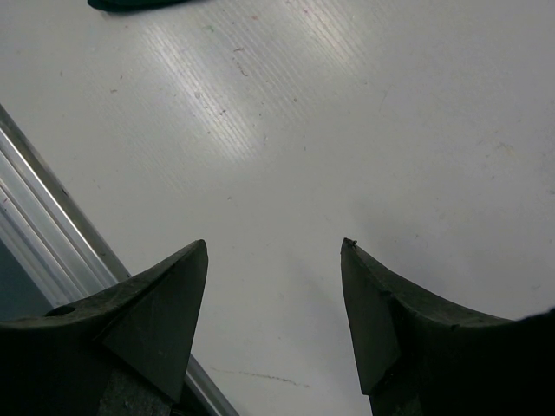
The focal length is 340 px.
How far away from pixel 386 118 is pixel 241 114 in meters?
0.119

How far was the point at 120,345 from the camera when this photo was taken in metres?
0.073

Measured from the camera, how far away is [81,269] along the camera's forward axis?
352 millimetres

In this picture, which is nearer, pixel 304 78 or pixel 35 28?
pixel 304 78

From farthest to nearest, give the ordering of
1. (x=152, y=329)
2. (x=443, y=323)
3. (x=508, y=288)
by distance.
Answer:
(x=508, y=288) → (x=152, y=329) → (x=443, y=323)

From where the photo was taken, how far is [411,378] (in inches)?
2.60

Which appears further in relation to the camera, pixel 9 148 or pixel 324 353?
pixel 9 148

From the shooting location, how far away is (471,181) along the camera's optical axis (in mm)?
260

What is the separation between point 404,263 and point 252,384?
0.192 meters

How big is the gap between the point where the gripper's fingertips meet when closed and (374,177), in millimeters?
154

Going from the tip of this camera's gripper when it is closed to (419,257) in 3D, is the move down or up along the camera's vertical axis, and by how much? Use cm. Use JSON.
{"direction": "down", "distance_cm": 2.4}

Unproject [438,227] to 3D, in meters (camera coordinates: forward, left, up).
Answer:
(0.271, -0.123, -0.017)

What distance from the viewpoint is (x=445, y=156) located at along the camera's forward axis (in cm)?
26.1

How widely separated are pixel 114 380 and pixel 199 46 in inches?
10.95

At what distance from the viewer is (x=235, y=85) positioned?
28.6 centimetres

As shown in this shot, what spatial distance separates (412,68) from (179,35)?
0.193m

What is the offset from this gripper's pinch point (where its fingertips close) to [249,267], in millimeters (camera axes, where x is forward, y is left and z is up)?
(164, 27, -38)

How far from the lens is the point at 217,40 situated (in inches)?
11.10

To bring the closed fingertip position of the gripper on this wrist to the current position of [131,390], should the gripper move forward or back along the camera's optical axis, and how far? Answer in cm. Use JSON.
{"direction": "back", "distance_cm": 7.1}

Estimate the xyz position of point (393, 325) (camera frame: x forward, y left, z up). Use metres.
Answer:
(0.075, -0.024, -0.027)

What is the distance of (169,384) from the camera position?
0.102 meters

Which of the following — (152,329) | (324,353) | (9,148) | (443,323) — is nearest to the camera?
(443,323)

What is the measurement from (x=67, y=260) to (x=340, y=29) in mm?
345

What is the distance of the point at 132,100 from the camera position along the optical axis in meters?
0.307

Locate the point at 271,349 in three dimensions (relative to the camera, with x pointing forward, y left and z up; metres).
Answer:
(0.324, 0.012, -0.137)

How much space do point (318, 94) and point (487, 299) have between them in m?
0.214

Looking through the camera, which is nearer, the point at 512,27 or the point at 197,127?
the point at 512,27
